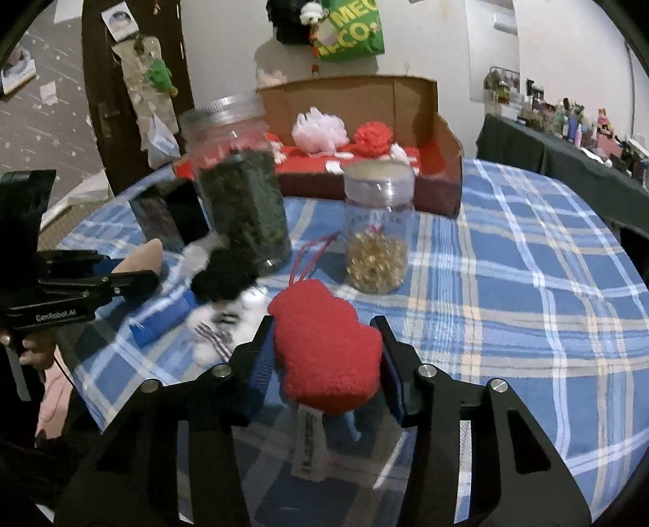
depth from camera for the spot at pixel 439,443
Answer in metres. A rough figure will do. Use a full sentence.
The distance between the lens and the spot at pixel 439,443 is 0.04 m.
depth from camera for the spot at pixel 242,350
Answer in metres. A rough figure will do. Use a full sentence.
The distance between the lens and the spot at pixel 242,350 is 0.09 m.
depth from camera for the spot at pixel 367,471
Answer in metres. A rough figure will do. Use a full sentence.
The distance between the lens and the spot at pixel 367,471 is 0.08 m.
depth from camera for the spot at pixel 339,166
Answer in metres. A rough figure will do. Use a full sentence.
The distance between the lens and the spot at pixel 339,166 is 0.34 m.
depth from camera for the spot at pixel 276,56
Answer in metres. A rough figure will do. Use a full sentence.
The distance between the lens and the spot at pixel 276,56 is 1.05 m.
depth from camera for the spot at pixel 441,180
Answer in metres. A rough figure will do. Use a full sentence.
The distance between the lens and the spot at pixel 441,180 is 0.20 m.
